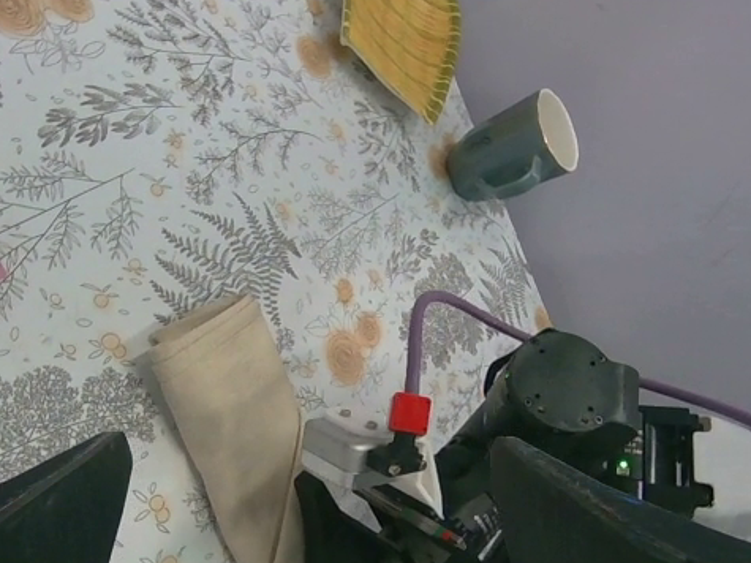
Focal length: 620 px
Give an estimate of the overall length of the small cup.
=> about 128 millimeters
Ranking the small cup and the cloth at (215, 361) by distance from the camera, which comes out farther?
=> the small cup
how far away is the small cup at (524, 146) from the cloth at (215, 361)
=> about 389 millimeters
